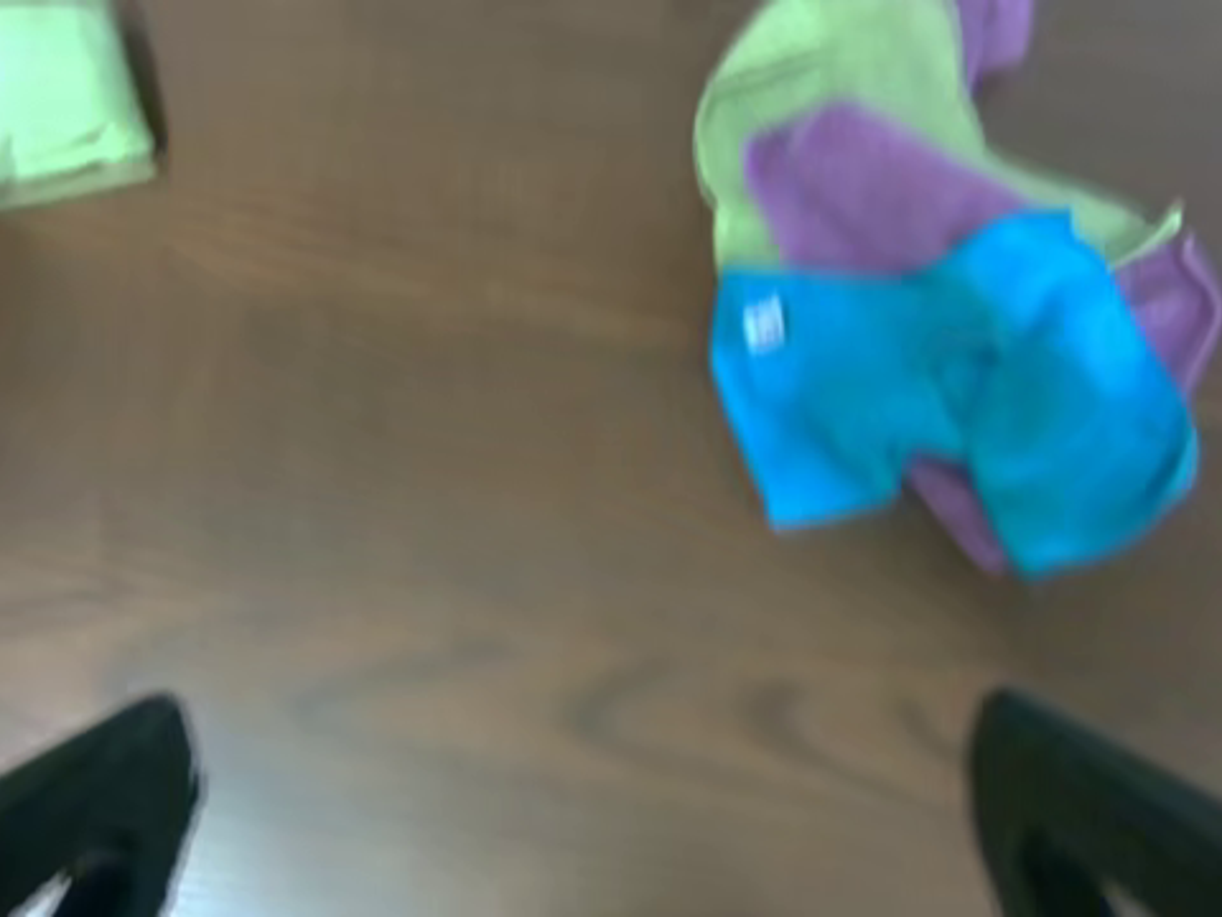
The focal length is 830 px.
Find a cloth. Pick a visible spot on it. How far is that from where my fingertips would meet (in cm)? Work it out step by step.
Where the fingertips would meet: pixel (566, 758), depth ≈ 9.5 cm
Cloth: pixel (973, 360), depth ≈ 46.2 cm
Forward = object depth - fingertip depth = 46.2 - 9.5 = 36.7 cm
Right of the fingertips ≈ 22.8 cm
Down from the fingertips ≈ -8.8 cm
Straight-line distance = √(forward² + right² + down²) = √(36.7² + 22.8² + (-8.8)²) = 44.1 cm
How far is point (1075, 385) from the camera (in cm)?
46.5
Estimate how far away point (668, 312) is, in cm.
49.2
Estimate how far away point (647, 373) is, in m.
0.48
